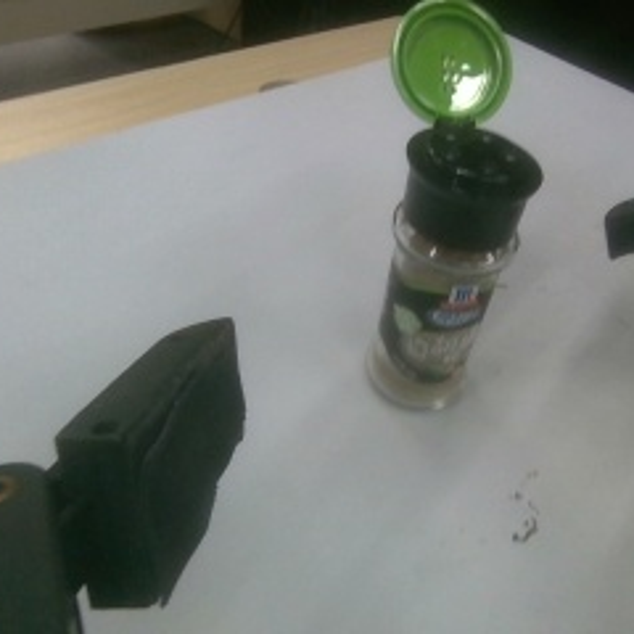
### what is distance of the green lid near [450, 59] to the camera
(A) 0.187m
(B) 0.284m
A

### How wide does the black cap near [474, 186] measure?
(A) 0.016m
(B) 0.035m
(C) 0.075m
B

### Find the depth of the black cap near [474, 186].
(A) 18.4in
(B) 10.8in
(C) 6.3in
C

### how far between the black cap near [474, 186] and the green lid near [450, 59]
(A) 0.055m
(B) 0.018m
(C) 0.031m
A

